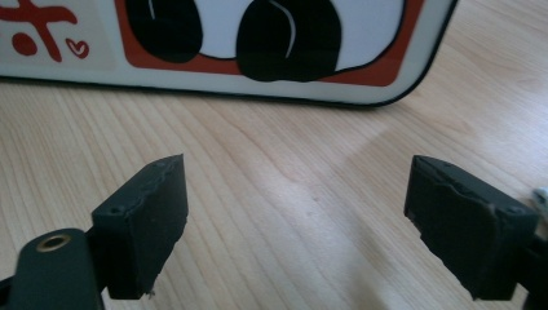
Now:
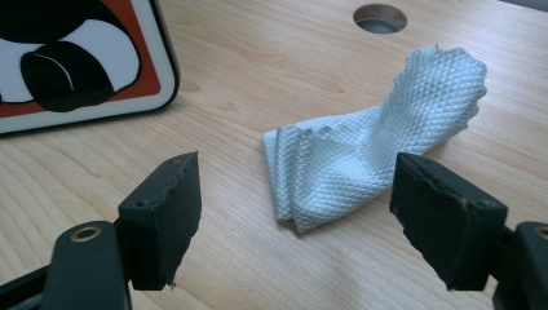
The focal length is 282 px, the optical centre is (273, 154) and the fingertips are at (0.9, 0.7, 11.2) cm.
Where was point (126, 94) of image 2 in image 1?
[346, 78]
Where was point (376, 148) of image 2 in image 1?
out of view
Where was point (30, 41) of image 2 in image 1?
out of view
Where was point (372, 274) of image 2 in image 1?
out of view
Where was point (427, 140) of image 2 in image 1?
out of view
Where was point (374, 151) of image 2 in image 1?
out of view
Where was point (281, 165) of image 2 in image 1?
out of view
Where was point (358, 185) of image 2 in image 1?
out of view
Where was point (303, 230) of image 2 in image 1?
out of view
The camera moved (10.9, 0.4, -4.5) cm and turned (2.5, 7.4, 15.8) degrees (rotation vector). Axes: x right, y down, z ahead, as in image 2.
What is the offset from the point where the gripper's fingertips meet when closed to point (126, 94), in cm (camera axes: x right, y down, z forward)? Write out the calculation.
Same point in image 1: (346, 78)
Lens distortion: small
With the camera's turn undone = (346, 78) rotated by (-2.5, -7.4, -15.8) degrees = (287, 81)
Shift in x = 287 − 126 = 161 px
Pixels from centre = 287 − 273 = 14 px
Depth = (focal length × move right − pixels from centre × move ahead) ÷ shift = (282 × 10.9 − 14 × (-4.5)) ÷ 161 = (3073.8 − (-63)) ÷ 161 = 3136.8 ÷ 161 = 19.5 cm
Right of the camera = (x − centre x) × depth ÷ focal length = (126 − 273) × 19.5 ÷ 282 = -10.2 cm
Down from the camera = (y − centre y) × depth ÷ focal length = (94 − 154) × 19.5 ÷ 282 = -4.1 cm
Offset = (right, down, depth) − fingertips = (-10.2, -4.1, 19.5) − (0.9, 0.7, 11.2) = (-11.1, -4.8, 8.3) cm
Would closing now pinch that exact spot? no
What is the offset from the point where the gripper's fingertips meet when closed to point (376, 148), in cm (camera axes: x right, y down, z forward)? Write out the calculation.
Same point in image 1: out of view, so can't triangulate
Depth ≈ 15.6 cm
Right of the camera = (x − centre x) × depth ÷ focal length = (376 − 273) × 15.6 ÷ 282 = 5.7 cm
Down from the camera = (y − centre y) × depth ÷ focal length = (148 − 154) × 15.6 ÷ 282 = -0.3 cm
Offset = (right, down, depth) − fingertips = (5.7, -0.3, 15.6) − (0.9, 0.7, 11.2) = (4.8, -1.0, 4.4) cm
Would closing now pinch that exact spot? no
